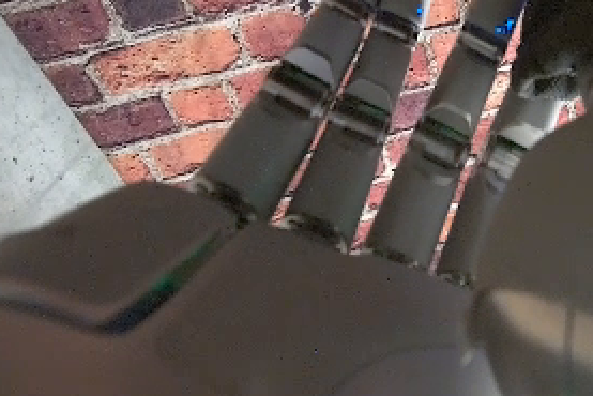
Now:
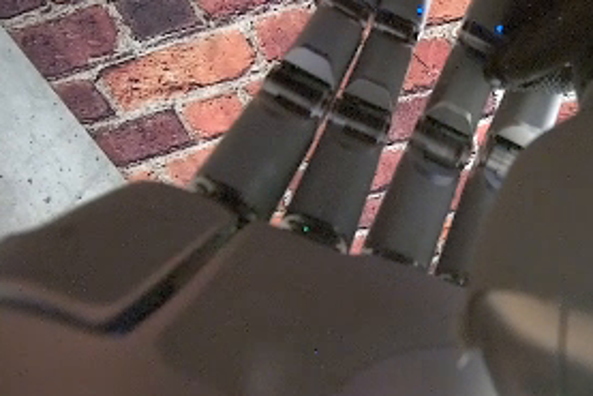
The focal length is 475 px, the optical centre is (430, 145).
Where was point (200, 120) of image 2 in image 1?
[184, 108]
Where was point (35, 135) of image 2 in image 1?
[19, 116]
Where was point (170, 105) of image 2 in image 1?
[156, 93]
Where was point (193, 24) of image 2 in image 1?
[183, 18]
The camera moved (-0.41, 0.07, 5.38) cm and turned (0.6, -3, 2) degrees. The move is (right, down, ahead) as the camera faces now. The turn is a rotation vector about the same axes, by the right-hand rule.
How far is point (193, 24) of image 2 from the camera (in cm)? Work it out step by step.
Match in image 1: (183, 18)
Lens distortion: small, but non-square pixels can throw off triangulation
Depth by eye ≈ 57.9 cm
